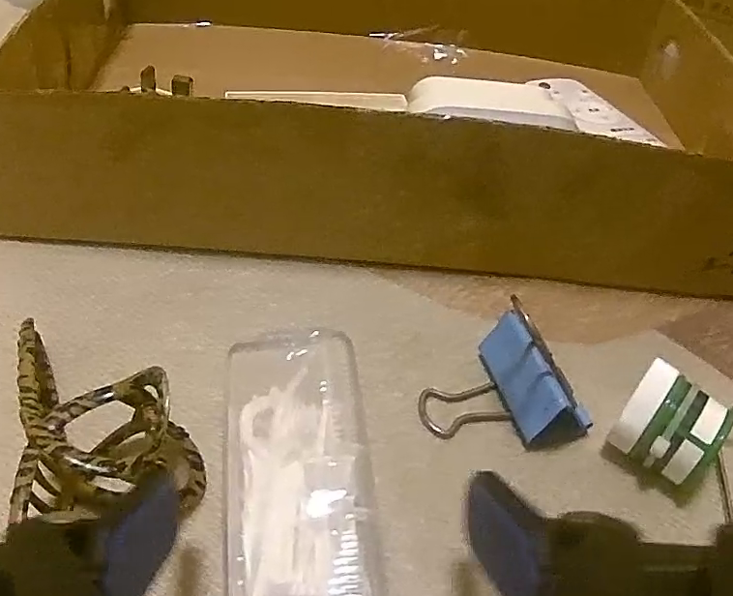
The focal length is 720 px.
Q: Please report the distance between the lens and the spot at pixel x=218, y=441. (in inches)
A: Around 8.1in.
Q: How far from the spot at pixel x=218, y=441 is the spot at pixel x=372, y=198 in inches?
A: Around 3.8in, point to point.
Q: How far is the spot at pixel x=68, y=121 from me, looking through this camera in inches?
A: I'd say 8.6in.
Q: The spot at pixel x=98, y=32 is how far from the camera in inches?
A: Estimated at 13.7in.
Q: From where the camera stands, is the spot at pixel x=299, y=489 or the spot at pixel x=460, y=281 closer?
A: The spot at pixel x=299, y=489 is the nearer one.
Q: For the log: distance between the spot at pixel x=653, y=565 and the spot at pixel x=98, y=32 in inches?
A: Roughly 14.3in.
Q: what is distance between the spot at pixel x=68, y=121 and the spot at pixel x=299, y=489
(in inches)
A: It comes to 6.0in.
